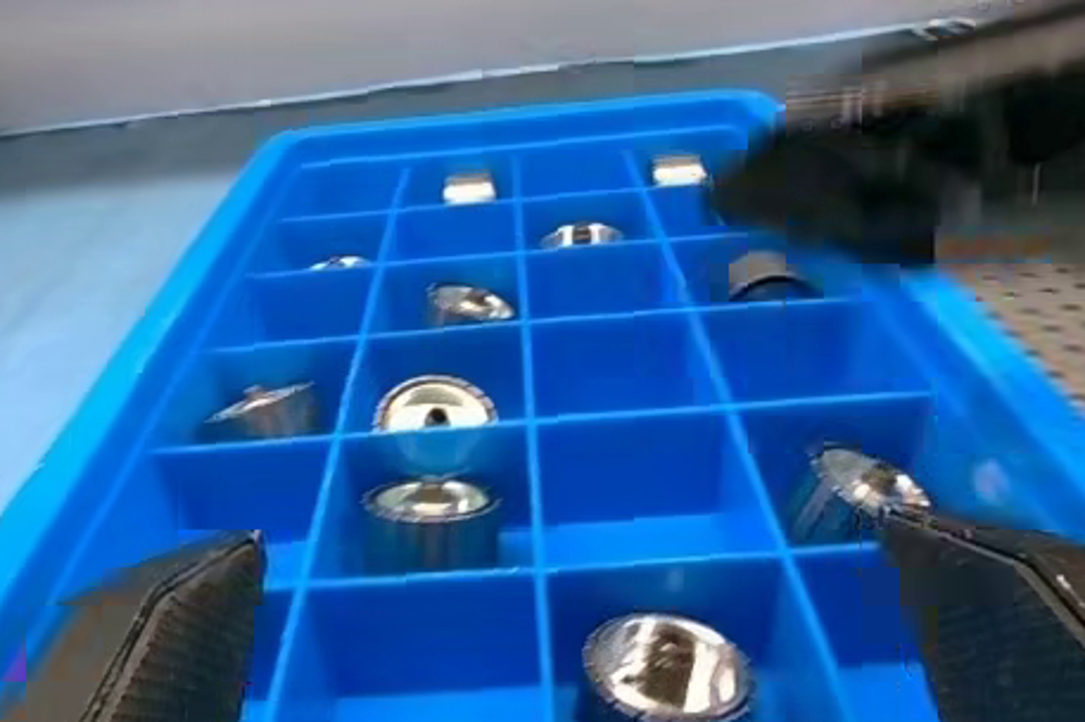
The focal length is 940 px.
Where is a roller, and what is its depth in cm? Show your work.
Position in the image: (663, 666)
Edges: (585, 673), (751, 673)
Span in the image = 751 − 585 = 166 px
Real span ≈ 3.4 cm
Distance = focal length × real span ÷ span in the image = 940 × 3.4 ÷ 166 = 19.3 cm
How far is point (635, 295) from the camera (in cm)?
33.4
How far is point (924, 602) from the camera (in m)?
0.096
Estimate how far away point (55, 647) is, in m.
0.074
